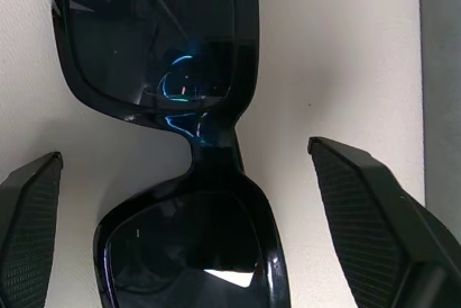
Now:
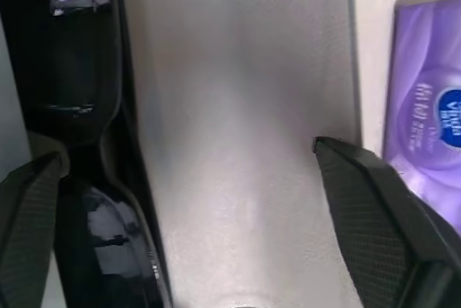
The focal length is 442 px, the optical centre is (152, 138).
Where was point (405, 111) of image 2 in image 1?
out of view
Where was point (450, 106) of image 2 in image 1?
out of view
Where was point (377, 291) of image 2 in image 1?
on the gripper
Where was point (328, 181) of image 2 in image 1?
on the gripper
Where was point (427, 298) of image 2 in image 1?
on the gripper
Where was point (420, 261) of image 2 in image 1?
on the gripper
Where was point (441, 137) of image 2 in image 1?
out of view
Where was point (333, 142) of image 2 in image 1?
on the gripper
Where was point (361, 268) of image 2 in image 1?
on the gripper
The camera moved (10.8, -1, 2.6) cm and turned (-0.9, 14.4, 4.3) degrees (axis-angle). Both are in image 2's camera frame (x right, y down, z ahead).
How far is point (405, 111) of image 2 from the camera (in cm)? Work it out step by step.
Match in image 1: out of view, so can't triangulate
Depth ≈ 22.5 cm
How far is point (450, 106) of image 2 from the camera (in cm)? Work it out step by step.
Match in image 1: out of view, so can't triangulate
Depth ≈ 20.5 cm
